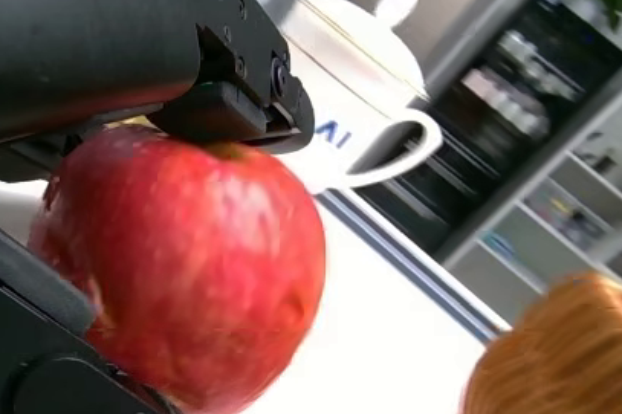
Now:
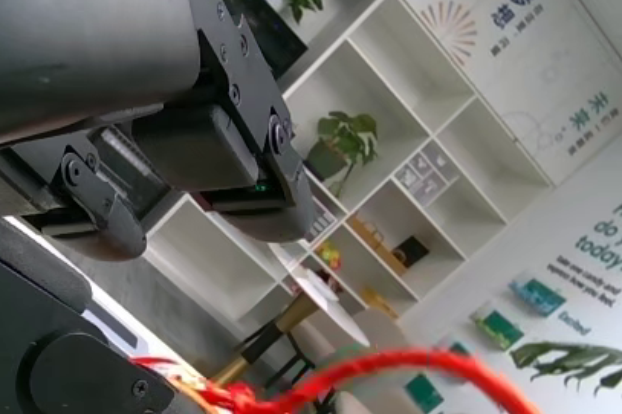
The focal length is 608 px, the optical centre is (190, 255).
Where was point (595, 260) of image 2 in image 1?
out of view
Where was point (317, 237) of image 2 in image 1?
out of view
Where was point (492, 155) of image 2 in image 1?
out of view
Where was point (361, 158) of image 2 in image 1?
out of view
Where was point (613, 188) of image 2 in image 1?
out of view
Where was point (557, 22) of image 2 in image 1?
out of view
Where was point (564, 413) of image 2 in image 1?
out of view
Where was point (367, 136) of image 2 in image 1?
out of view
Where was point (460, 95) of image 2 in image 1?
out of view
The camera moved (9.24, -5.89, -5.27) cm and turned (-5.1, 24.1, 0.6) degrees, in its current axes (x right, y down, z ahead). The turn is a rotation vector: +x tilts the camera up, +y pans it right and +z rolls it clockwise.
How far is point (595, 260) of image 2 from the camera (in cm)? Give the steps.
Same point in image 1: out of view, so can't triangulate
Depth by eye ≈ 301.0 cm
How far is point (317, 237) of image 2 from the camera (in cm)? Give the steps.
Same point in image 1: out of view, so can't triangulate
Depth by eye ≈ 354.8 cm
